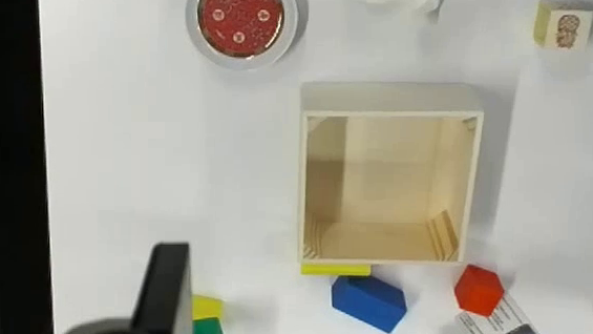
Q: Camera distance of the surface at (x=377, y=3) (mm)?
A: 583mm
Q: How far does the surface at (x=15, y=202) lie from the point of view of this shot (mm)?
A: 1464mm
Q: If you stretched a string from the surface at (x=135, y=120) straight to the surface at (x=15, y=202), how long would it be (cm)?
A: 94.3cm
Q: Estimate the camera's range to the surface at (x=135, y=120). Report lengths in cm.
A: 62.4cm
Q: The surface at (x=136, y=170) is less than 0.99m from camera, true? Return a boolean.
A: True
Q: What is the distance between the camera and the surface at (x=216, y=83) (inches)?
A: 24.1in
